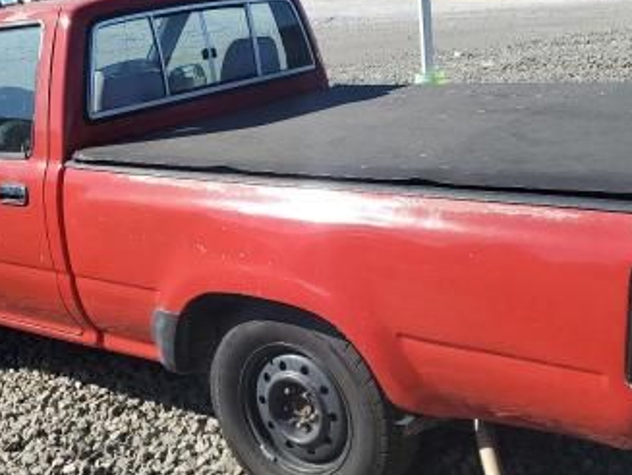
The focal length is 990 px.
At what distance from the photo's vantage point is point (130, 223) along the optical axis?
3553 mm

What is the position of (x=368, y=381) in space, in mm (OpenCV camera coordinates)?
(165, 457, 3115)

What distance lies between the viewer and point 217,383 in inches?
138

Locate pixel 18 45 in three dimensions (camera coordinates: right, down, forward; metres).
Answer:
(-1.26, -0.81, 4.19)

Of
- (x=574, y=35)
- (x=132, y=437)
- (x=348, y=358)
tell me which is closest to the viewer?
(x=348, y=358)

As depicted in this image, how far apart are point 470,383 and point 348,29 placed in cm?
2113

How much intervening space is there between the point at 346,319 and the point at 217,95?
75.0 inches

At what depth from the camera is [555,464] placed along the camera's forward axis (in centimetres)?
360

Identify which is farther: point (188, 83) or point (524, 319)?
point (188, 83)

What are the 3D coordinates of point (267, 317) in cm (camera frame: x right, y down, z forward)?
(-16, 27, 332)

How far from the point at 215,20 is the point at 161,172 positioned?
1.41 m

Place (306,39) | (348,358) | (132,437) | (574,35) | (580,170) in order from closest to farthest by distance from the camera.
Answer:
(580,170) → (348,358) → (132,437) → (306,39) → (574,35)

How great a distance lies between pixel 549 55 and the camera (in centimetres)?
1412

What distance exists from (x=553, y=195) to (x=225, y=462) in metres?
1.92

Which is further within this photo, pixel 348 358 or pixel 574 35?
pixel 574 35

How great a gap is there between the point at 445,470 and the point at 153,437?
4.19ft

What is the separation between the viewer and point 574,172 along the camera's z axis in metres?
2.63

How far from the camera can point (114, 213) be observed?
3.60m

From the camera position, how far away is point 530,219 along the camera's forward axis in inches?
103

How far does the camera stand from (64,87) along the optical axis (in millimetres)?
3908

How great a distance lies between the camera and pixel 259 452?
3543 mm

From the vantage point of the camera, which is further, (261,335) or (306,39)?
(306,39)

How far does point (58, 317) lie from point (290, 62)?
72.9 inches
